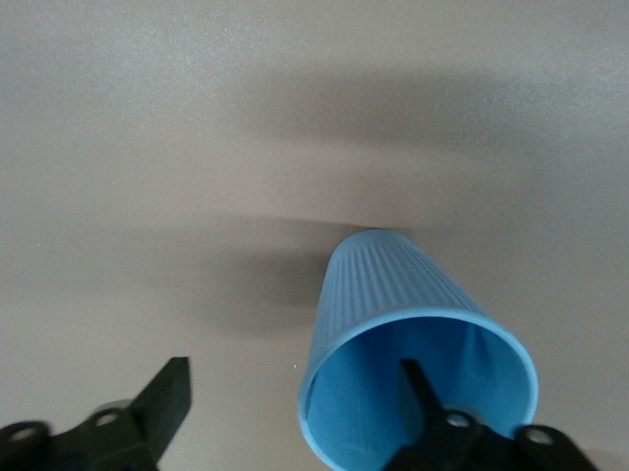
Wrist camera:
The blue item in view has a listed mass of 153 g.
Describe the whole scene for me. A plain, light greyish surface fills most of the view, with soft shadows across it. A blue ribbed cup lies on it with its open end toward the camera. Two black gripper fingers come in from the bottom edge, the right one overlapping the cup's opening.
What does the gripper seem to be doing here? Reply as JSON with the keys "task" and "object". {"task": "reaching for or grasping", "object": "blue cup"}
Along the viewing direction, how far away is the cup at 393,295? The cup at 393,295 sits about 0.134 m away.
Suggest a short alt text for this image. Blue ribbed cup beside black gripper fingers
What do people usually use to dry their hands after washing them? A towel
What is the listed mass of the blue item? Its listed mass is 153 g.
